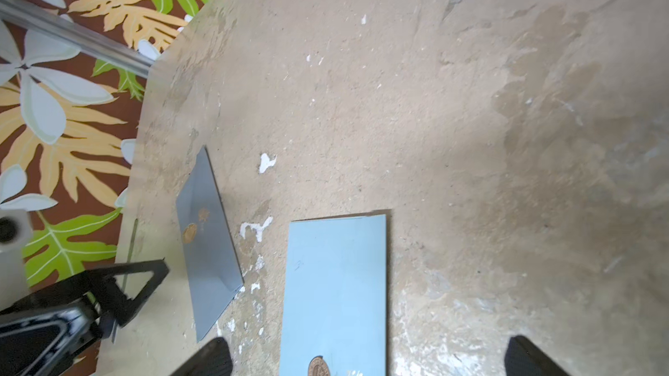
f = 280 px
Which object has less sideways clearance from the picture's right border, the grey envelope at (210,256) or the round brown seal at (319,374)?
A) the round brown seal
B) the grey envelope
A)
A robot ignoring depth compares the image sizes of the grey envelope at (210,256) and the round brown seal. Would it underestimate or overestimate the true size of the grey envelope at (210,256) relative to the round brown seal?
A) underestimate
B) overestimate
A)
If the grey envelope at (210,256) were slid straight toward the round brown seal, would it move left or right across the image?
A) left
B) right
B)
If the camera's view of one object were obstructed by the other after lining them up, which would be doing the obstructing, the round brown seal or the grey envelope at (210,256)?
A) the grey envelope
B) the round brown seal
B)
